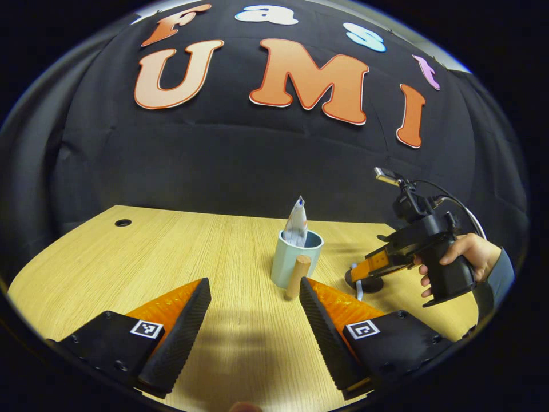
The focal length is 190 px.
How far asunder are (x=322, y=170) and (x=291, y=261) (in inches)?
14.89

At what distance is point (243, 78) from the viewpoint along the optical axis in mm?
399

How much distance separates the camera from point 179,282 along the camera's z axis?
0.265 m

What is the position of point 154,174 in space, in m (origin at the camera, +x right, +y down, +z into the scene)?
(-0.385, -0.122, 0.494)

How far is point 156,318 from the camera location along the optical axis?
6.8 centimetres

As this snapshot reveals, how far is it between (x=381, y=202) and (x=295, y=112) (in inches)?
19.27

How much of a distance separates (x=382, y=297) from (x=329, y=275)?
0.138 metres

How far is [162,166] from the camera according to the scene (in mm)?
487

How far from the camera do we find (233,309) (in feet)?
0.772

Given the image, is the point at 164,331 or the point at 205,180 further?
the point at 205,180

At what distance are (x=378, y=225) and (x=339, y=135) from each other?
43.9 centimetres

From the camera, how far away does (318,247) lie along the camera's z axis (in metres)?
0.272

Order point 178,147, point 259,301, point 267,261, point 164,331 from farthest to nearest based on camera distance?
point 178,147
point 267,261
point 259,301
point 164,331

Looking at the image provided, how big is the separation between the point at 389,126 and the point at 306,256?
0.597m

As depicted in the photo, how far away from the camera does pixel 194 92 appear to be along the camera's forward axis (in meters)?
0.398

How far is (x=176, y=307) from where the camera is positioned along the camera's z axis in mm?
85

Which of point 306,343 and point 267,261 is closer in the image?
point 306,343

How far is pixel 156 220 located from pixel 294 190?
44.5cm

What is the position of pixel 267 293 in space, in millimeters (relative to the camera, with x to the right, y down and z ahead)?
(-8, 173, 285)

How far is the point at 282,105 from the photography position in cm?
45.1

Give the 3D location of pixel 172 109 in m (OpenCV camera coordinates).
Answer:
(-0.294, -0.336, 0.412)

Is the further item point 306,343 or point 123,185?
point 123,185

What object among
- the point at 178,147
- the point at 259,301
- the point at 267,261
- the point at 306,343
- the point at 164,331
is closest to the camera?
the point at 164,331
